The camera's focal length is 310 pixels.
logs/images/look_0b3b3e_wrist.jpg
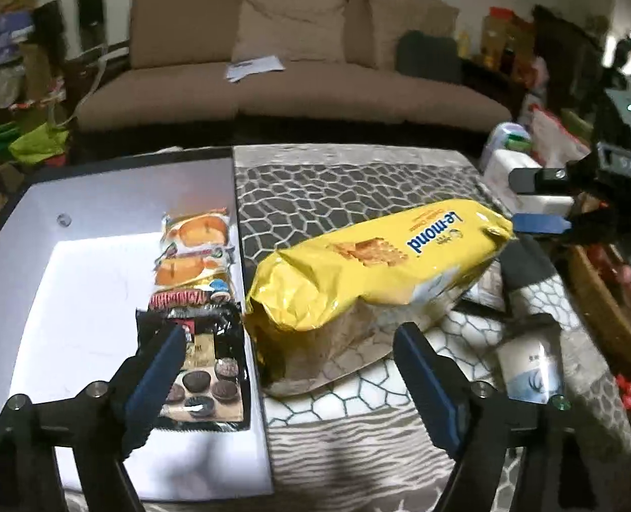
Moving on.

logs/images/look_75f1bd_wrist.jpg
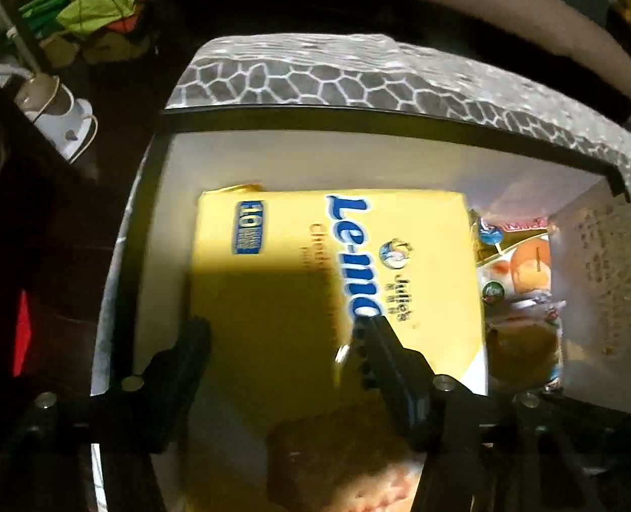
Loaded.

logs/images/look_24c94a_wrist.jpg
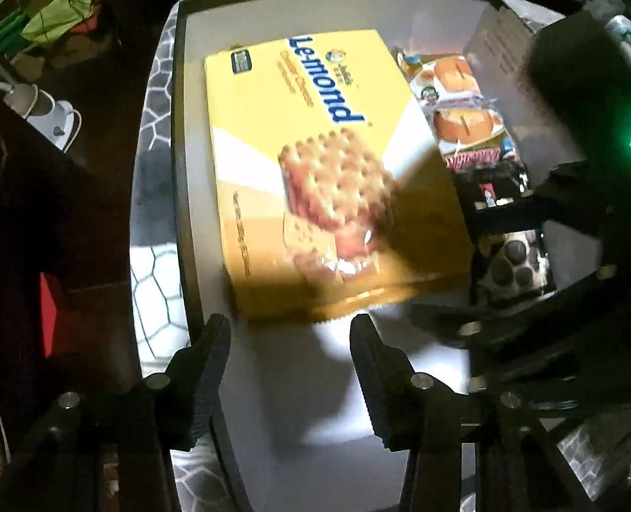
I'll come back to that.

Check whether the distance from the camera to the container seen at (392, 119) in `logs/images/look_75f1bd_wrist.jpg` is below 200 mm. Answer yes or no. yes
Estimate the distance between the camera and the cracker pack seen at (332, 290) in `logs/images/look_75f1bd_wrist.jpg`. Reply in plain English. Somewhere near 144 mm.
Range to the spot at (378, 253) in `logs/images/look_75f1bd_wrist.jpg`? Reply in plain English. It's about 152 mm away.
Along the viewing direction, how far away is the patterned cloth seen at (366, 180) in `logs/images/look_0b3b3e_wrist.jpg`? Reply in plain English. Estimated at 529 mm.
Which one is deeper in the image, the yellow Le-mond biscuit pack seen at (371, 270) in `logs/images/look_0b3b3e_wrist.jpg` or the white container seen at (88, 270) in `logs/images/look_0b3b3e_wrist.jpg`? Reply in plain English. The farther one is the white container.
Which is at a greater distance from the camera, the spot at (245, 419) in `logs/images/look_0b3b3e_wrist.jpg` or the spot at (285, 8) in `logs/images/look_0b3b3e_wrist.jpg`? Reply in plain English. The spot at (285, 8) in `logs/images/look_0b3b3e_wrist.jpg` is more distant.
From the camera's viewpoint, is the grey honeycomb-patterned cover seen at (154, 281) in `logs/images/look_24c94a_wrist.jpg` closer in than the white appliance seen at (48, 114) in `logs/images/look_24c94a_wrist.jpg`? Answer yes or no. yes
